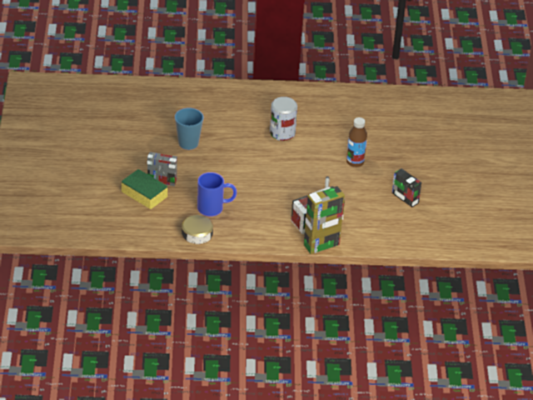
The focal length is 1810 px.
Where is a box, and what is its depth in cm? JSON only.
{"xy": [324, 220], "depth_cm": 479.3}
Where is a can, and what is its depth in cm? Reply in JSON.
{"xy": [283, 118], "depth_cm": 514.1}
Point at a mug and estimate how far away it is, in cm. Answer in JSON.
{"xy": [212, 193], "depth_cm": 489.6}
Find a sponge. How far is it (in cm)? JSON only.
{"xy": [144, 188], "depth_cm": 496.1}
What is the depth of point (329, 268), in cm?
588.0
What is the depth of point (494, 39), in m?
6.849
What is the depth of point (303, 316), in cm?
571.5
